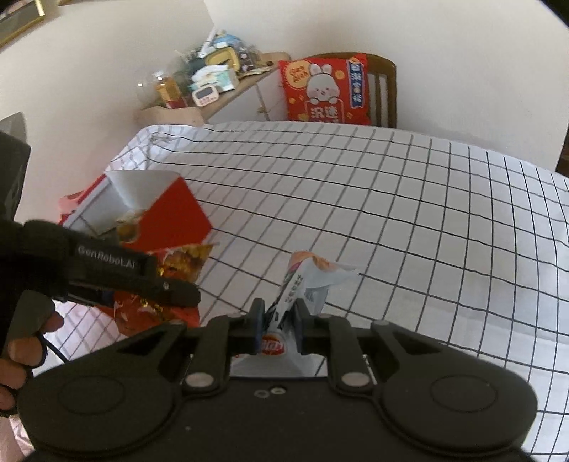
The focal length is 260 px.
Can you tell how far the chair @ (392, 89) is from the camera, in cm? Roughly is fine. 81 centimeters
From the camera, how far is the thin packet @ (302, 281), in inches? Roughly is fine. 5 inches
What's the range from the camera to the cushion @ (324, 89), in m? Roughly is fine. 0.88 meters
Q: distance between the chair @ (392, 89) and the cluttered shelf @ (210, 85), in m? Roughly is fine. 0.66 meters
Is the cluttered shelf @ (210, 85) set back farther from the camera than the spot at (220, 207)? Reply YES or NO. YES
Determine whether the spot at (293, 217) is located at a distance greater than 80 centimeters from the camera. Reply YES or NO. NO
